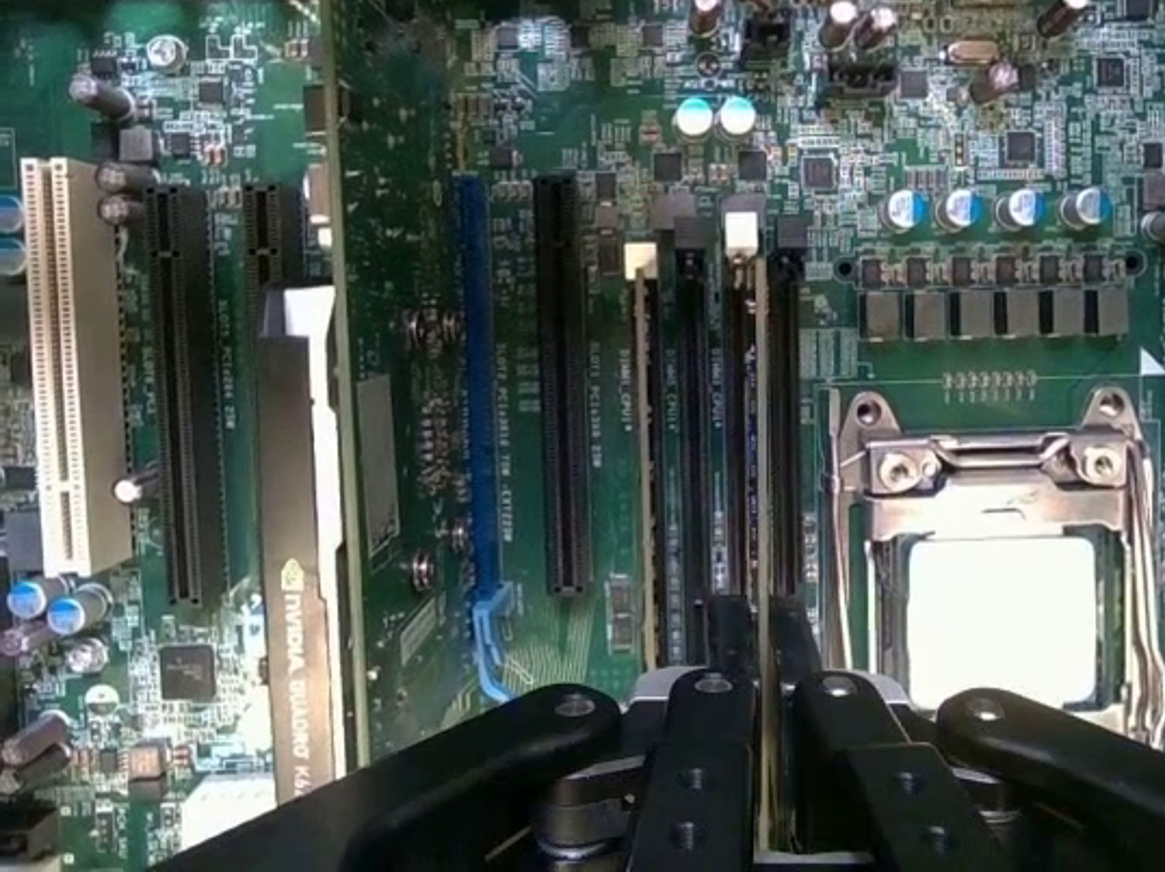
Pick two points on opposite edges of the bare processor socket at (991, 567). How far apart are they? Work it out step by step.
Real size ≈ 6.5 cm
Edges: (870, 570), (1155, 565)
Size in pixels = √((1155 - 870)² + (570 - 565)²) = 285 px
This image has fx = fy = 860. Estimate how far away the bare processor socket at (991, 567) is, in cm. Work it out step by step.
Depth = focal length · real size / size in pixels = 860 · 6.5 / 285 = 19.6 cm
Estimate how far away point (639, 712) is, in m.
0.107
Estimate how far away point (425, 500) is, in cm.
14.8
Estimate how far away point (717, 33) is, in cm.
18.7
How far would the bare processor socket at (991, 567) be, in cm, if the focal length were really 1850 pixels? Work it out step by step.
Depth = focal length · real size / size in pixels = 1850 · 6.5 / 285 = 42.2 cm
